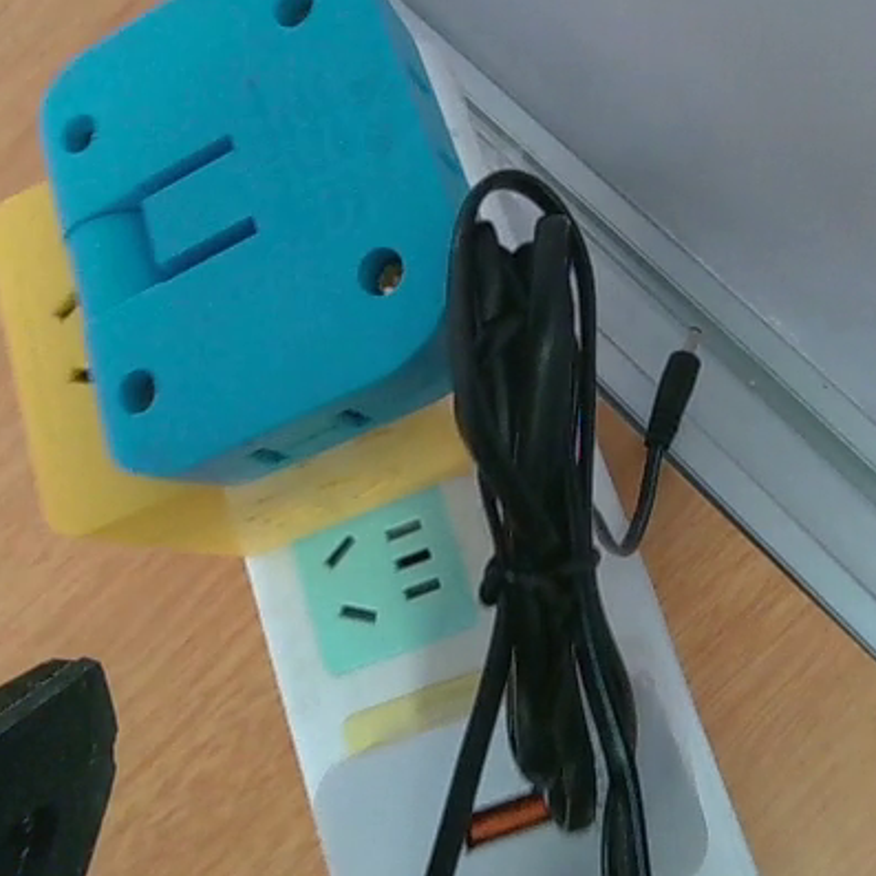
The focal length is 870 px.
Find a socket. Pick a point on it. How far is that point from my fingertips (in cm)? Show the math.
Where the fingertips would meet: pixel (506, 707), depth ≈ 9.5 cm
Socket: pixel (380, 583), depth ≈ 17.8 cm
Forward = object depth − fingertip depth = 17.8 − 9.5 = 8.3 cm
Right of the fingertips ≈ -2.5 cm
Down from the fingertips ≈ 0.4 cm
Total distance = √(forward² + right² + down²) = √(8.3² + (-2.5)² + 0.4²) = 8.7 cm
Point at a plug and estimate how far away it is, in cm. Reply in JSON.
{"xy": [243, 208], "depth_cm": 11.0}
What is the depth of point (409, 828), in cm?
16.5
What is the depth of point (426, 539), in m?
0.179
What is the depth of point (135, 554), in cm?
22.1
